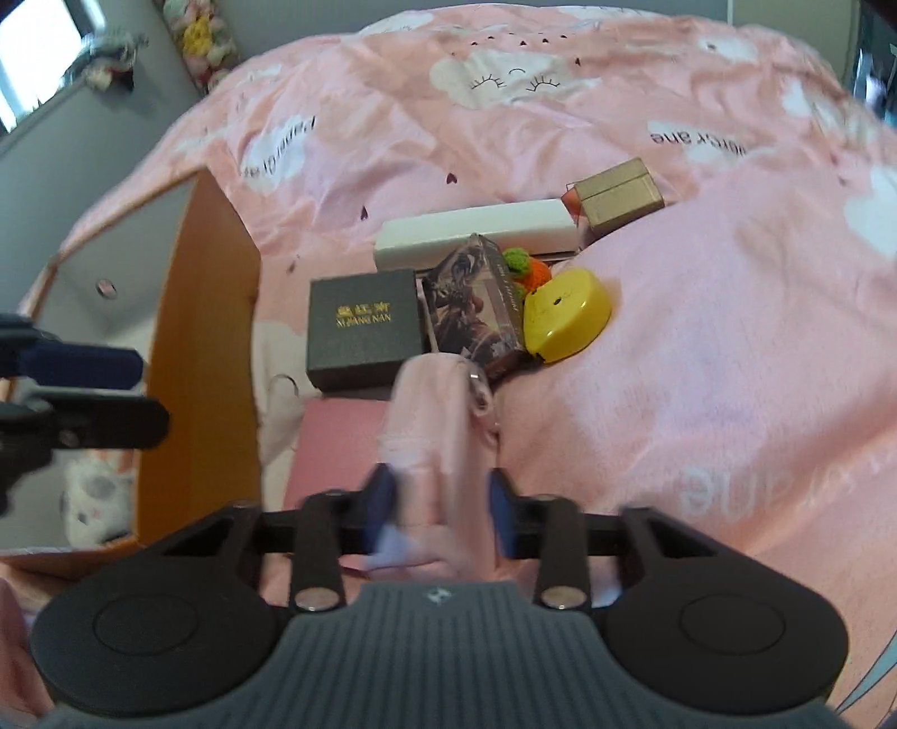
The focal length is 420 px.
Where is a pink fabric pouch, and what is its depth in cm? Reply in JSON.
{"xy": [431, 415], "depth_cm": 14.6}
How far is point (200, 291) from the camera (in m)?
0.249
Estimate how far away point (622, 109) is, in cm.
38.7
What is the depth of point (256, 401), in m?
0.288
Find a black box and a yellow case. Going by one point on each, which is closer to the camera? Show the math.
Black box: pixel (365, 328), depth ~ 26.3 cm
Yellow case: pixel (567, 313), depth ~ 20.8 cm
Depths: 20.8 < 26.3
Closer: yellow case
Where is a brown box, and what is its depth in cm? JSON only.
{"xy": [616, 193], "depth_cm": 26.1}
